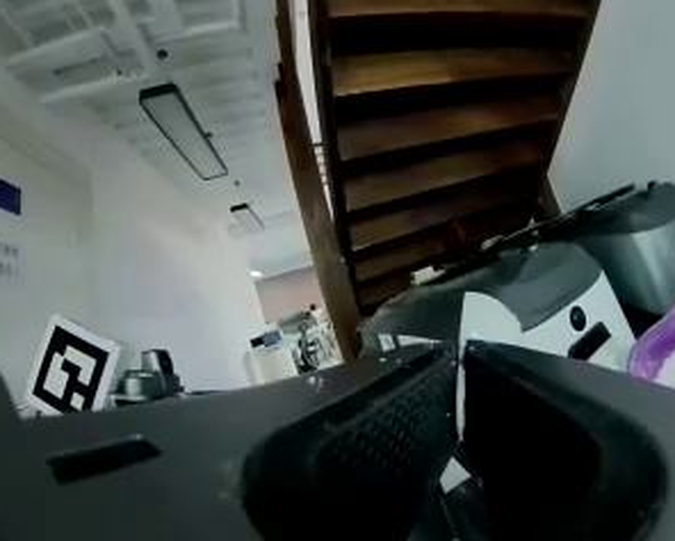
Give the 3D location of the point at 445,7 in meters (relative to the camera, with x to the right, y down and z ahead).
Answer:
(0.313, -0.877, 0.898)

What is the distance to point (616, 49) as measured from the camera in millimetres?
912

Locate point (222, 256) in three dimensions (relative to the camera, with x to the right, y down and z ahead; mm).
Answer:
(-1462, -140, 4608)

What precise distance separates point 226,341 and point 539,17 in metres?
3.980

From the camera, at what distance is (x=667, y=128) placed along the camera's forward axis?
0.859 metres

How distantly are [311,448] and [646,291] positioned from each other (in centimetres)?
120.1

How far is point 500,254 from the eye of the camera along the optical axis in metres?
0.731

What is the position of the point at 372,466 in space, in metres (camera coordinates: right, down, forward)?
(0.006, 0.049, 0.086)

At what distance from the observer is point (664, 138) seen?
0.886 m

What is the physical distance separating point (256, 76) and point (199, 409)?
2438mm

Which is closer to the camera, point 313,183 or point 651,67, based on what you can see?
point 651,67

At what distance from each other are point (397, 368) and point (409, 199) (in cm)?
164.8

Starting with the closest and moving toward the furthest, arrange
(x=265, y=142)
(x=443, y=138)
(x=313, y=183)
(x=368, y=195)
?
(x=443, y=138)
(x=368, y=195)
(x=313, y=183)
(x=265, y=142)

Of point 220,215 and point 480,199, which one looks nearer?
point 480,199

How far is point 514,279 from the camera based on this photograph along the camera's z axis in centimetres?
61.4

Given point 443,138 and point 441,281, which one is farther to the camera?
point 443,138

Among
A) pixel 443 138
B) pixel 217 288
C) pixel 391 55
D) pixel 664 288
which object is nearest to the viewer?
pixel 664 288

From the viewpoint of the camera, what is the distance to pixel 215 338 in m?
3.657

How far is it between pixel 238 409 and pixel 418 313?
0.714m

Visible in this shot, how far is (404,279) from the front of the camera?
2.139 metres

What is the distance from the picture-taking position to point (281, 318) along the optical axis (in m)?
5.358

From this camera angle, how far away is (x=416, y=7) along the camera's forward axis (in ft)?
2.937

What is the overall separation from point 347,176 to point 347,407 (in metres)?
1.502
